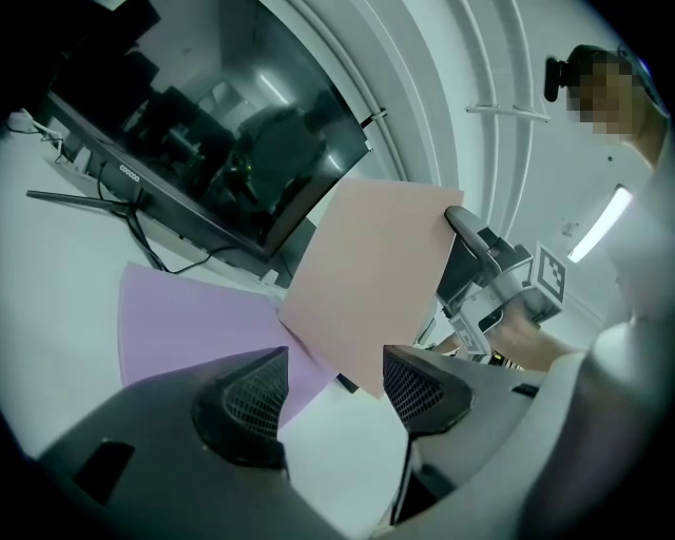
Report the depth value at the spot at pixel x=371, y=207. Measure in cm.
About 24.0 cm

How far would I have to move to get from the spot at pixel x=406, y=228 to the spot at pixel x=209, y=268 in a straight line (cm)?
About 41.8 cm

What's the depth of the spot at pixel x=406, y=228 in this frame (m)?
About 0.205 m

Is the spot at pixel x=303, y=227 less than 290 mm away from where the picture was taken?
No

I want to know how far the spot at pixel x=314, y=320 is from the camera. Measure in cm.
About 24.4 cm

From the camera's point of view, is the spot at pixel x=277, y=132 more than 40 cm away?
No

